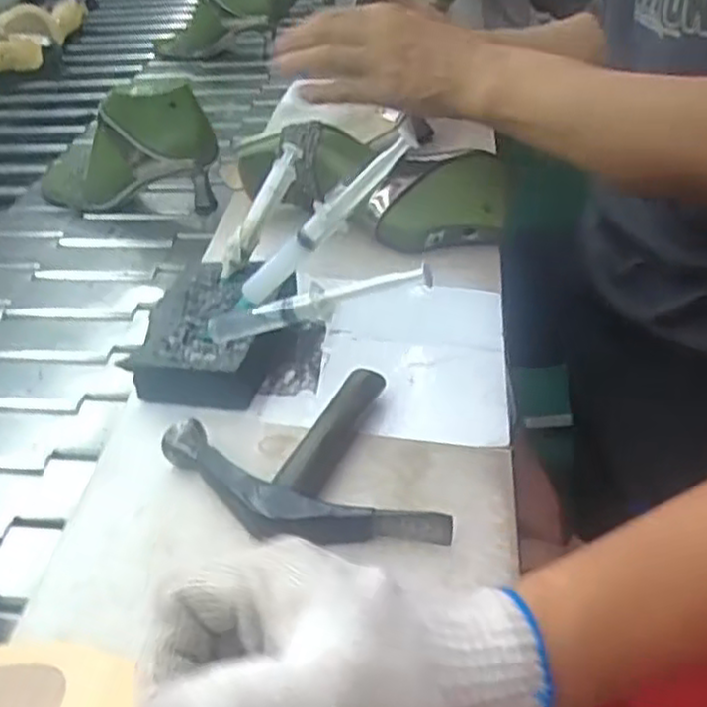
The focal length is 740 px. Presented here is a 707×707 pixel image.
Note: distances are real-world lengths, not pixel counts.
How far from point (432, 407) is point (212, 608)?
24.3 cm

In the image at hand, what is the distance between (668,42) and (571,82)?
22.9cm

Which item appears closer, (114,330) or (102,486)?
(102,486)

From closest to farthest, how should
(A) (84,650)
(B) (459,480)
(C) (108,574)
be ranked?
(A) (84,650), (C) (108,574), (B) (459,480)

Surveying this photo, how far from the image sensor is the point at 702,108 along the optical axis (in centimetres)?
53.1

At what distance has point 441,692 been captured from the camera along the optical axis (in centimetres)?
24.6

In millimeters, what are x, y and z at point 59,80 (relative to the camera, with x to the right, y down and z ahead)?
(-482, -443, 1255)

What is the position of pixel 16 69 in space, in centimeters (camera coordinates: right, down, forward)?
(-54.7, -45.6, 124.3)

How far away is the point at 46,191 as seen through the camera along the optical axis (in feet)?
2.914

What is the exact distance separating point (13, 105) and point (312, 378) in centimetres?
95.8

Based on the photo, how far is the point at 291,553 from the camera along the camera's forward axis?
27.5 centimetres

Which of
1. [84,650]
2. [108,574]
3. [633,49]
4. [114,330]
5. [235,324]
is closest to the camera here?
[84,650]

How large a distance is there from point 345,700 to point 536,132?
0.460 meters

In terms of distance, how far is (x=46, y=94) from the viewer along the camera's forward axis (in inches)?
48.34

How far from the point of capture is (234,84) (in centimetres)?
117.0

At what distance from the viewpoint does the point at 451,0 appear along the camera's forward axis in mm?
1149

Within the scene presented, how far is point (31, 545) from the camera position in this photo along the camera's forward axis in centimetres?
46.7

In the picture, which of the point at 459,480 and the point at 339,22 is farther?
the point at 339,22

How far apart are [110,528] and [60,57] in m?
1.095

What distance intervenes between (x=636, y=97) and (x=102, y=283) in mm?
495

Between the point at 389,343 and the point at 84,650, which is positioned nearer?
the point at 84,650

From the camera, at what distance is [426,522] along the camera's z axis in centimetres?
37.7

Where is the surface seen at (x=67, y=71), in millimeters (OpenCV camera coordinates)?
(-475, -463, 1272)
